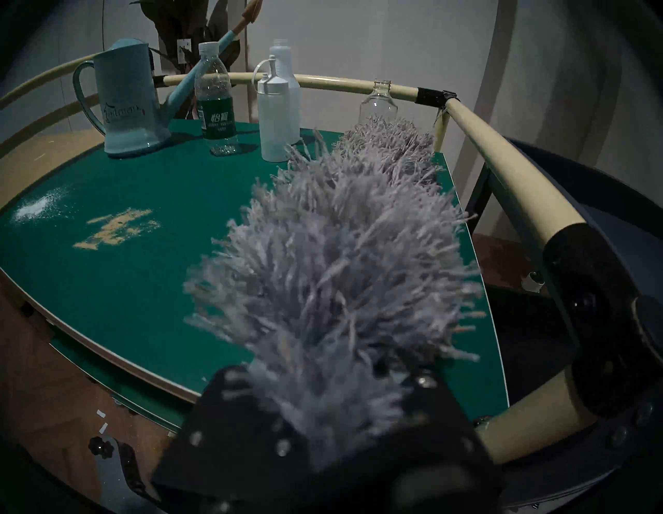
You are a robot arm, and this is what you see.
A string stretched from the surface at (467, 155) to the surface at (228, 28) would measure 5.0 feet.
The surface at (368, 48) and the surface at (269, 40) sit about 1.9 feet from each other.
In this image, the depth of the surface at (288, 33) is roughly 4.1 feet.
